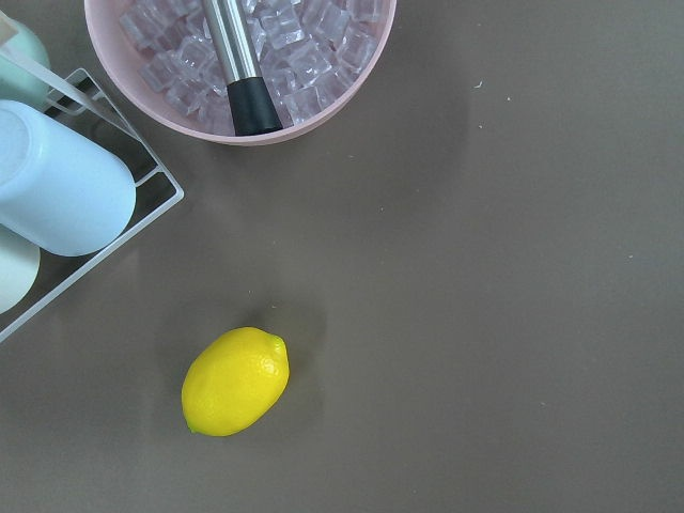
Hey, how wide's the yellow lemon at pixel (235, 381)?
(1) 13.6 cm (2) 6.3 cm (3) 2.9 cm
(2) 6.3 cm
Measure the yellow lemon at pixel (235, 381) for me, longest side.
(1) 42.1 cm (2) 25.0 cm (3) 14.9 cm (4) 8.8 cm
(4) 8.8 cm
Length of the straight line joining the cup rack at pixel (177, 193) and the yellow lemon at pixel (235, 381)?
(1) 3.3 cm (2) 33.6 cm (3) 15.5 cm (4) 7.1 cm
(3) 15.5 cm
